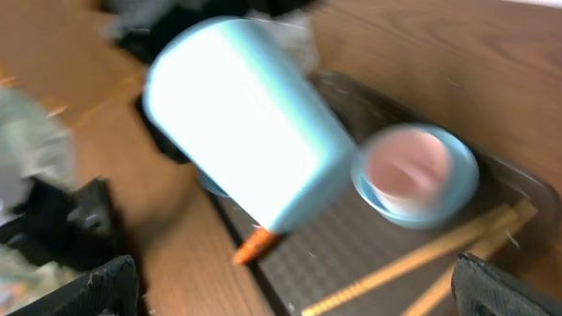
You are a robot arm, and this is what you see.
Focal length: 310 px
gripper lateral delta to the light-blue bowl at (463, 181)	right 164 millimetres
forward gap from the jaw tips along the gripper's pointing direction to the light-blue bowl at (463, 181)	202 millimetres
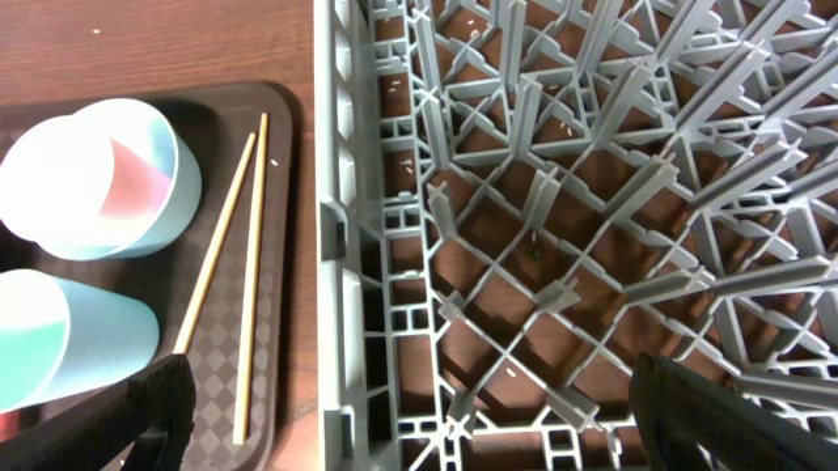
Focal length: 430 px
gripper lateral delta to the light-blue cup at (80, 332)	left 188 millimetres
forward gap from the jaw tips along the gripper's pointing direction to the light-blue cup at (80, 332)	118 millimetres
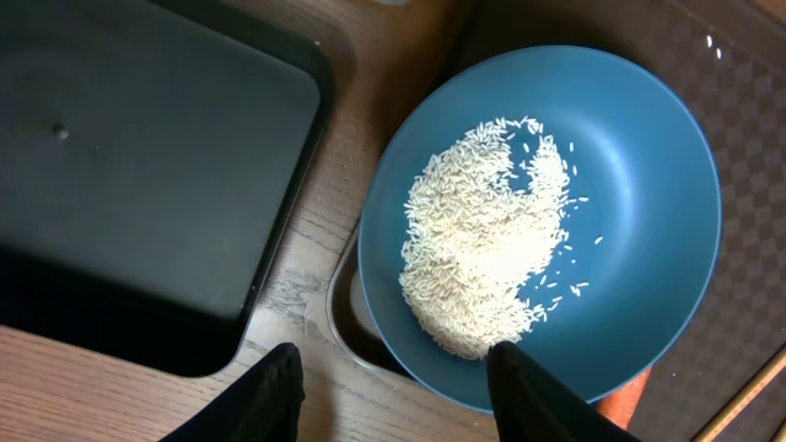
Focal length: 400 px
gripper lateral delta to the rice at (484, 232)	right 55 millimetres
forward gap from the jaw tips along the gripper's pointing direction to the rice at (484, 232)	148 millimetres
